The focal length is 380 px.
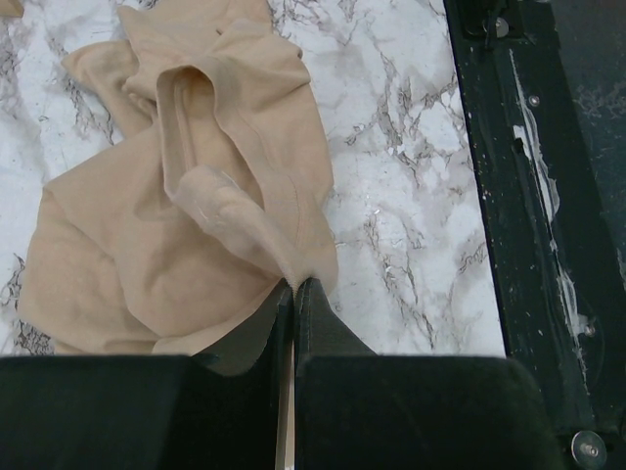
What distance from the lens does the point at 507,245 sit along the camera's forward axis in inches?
14.39

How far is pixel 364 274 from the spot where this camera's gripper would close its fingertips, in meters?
0.20

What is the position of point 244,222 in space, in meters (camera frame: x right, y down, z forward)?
(-0.030, -0.007, 0.159)

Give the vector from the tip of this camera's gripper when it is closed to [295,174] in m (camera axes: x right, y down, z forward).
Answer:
(-0.009, -0.069, 0.150)

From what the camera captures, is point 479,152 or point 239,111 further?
point 479,152

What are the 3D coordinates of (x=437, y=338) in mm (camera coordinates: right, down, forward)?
(106, 86, 335)

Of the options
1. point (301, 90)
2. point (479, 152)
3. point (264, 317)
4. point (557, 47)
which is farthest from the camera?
point (557, 47)

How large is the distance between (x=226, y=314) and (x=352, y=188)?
171mm

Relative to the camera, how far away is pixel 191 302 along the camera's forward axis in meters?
0.27

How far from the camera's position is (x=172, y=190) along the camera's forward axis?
27.6cm

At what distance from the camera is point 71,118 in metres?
0.36

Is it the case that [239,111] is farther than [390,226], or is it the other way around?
[390,226]

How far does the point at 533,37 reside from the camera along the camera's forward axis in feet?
1.43

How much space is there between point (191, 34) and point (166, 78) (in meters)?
0.13

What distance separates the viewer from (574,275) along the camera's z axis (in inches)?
14.18

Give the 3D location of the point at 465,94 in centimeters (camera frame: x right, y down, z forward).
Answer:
(16.0, -15.6, 41.0)

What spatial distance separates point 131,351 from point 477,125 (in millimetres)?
384

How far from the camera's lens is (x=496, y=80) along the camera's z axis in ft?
1.37

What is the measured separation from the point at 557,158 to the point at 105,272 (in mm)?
439

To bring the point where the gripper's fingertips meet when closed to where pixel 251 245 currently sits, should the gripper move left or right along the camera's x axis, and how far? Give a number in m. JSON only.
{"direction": "left", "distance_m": 0.020}

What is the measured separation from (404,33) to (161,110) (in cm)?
29.0

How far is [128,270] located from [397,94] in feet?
1.01

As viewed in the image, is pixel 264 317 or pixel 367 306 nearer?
pixel 264 317

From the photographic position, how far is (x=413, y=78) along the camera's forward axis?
1.338 ft

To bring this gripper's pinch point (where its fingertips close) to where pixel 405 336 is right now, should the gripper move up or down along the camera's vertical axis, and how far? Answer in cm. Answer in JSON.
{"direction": "down", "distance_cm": 6.5}

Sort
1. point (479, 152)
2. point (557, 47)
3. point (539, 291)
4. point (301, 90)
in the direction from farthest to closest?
point (557, 47)
point (479, 152)
point (539, 291)
point (301, 90)

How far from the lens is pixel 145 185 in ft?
0.95
